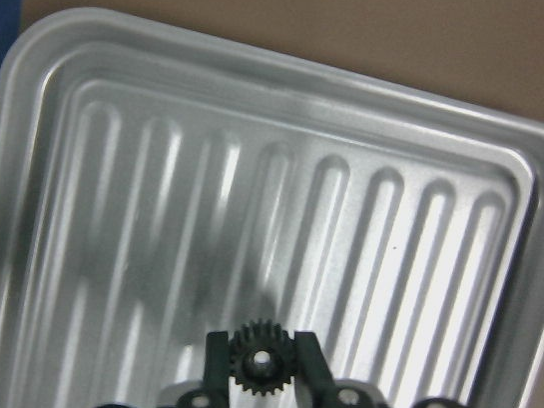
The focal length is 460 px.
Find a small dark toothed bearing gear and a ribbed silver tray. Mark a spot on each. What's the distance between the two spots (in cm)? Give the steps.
Small dark toothed bearing gear: pixel (261, 348), depth ≈ 14.5 cm
Ribbed silver tray: pixel (186, 184), depth ≈ 15.6 cm
Gap in the image plane ≈ 5.7 cm
Depth gap = 15.6 − 14.5 = 1.1 cm
Total distance = √(gap in the image plane² + depth gap²) = √(5.7² + 1.1²) = 5.8 cm
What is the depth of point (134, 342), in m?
0.16
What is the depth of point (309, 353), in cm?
14.0
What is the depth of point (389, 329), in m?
0.17
